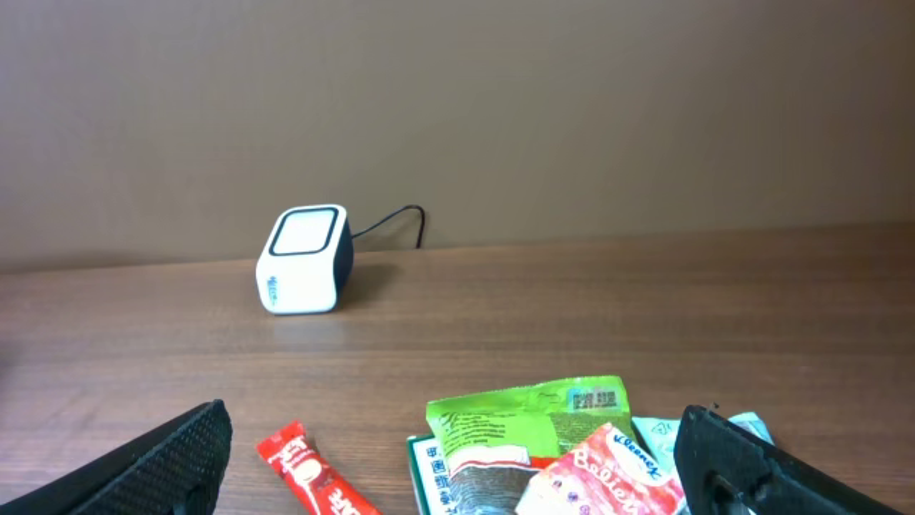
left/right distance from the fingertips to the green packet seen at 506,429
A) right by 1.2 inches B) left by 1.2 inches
A)
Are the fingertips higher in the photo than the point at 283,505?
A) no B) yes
B)
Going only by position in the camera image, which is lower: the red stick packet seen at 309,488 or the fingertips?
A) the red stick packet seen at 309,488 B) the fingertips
A)
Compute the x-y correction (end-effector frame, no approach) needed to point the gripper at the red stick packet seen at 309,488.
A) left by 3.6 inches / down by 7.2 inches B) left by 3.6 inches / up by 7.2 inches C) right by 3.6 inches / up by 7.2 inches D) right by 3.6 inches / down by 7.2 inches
A)
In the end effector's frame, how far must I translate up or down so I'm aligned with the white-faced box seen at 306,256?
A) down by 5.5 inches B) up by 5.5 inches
A)
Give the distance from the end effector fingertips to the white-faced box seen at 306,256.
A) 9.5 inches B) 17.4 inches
B)
